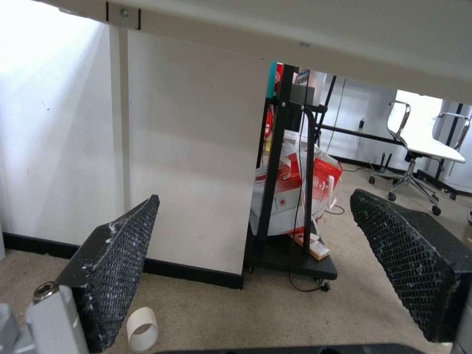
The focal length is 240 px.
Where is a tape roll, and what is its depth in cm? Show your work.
Position in the image: (141, 325)
Edge pixels: (127, 332), (157, 327)
Apparent size = √((157 - 127)² + (332 - 327)²) = 30 px
Physical size ≈ 9.1 cm
Depth = focal length × physical size / apparent size = 240 × 9.1 / 30 = 72.8 cm
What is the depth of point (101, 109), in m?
0.792
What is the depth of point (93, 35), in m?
0.719
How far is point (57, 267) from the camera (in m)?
0.879
